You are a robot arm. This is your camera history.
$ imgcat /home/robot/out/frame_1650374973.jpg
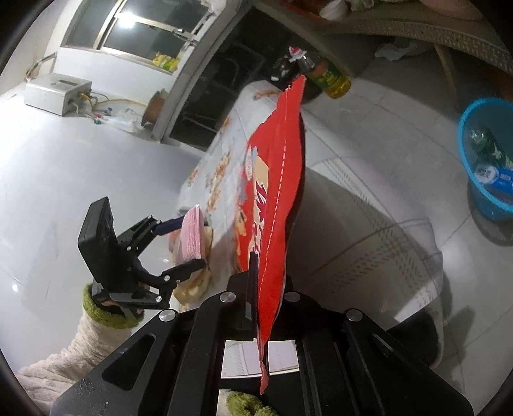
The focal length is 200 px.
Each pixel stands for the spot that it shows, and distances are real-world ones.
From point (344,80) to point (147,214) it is 115.2 centimeters.
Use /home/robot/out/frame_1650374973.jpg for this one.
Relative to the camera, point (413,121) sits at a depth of 49.5 centimeters.
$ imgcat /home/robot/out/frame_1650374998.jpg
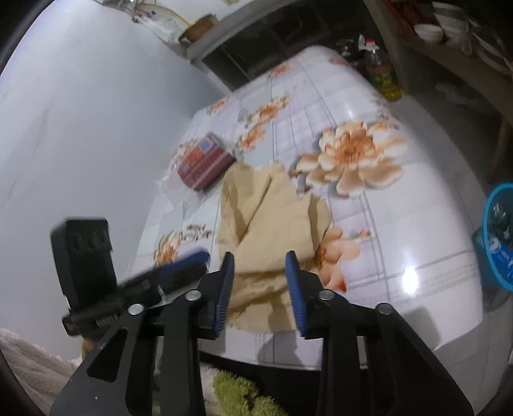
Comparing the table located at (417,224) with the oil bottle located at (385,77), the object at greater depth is the oil bottle.
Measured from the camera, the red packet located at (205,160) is 30.4 centimeters away.
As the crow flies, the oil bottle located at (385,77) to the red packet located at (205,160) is 94.7 centimeters.
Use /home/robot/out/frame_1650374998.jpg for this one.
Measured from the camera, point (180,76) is 77.1 centimeters away.
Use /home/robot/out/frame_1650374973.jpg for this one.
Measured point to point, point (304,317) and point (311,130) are 22.9 centimeters apart.
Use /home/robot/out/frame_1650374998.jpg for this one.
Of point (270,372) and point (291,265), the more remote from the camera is point (270,372).
